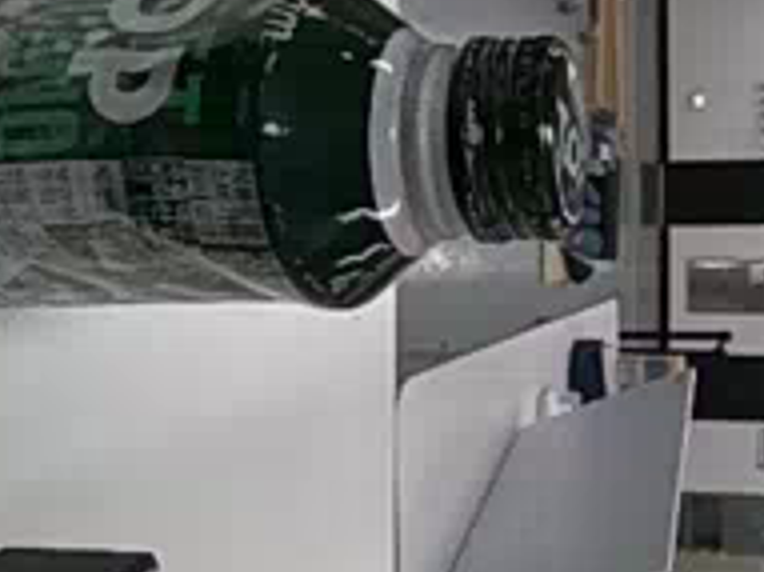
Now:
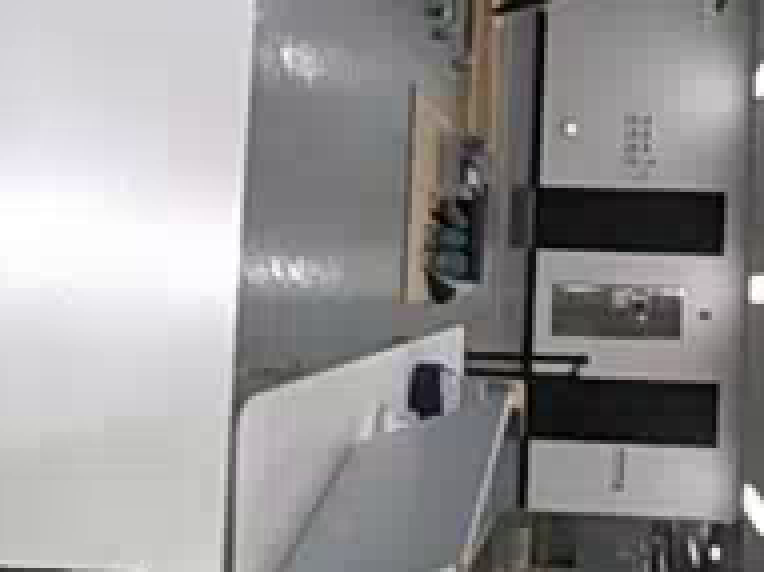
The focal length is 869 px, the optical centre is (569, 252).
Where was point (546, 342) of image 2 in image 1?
[682, 319]
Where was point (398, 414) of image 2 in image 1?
[559, 395]
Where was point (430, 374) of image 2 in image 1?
[589, 351]
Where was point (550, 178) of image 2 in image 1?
[678, 152]
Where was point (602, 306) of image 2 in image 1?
[738, 281]
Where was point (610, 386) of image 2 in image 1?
[753, 362]
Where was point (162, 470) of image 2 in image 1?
[312, 476]
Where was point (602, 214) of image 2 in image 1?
[735, 186]
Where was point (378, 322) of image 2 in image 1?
[518, 304]
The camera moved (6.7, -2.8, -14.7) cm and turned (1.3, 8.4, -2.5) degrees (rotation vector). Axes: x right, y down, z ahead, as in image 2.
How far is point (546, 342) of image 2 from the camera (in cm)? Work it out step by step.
In image 1: (682, 319)
Lens distortion: small
Without the rotation = (682, 319) rotated by (-1.3, -8.4, 2.5) degrees = (551, 340)
Parallax in x = 551 − 546 = 5 px, too small to triangulate
Depth ≈ 975.8 cm
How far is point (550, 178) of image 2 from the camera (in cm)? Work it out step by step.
In image 1: (678, 152)
Lens distortion: small
Without the rotation = (678, 152) rotated by (-1.3, -8.4, 2.5) degrees = (554, 175)
Parallax in x = 554 − 550 = 4 px, too small to triangulate
Depth ≈ 968.6 cm
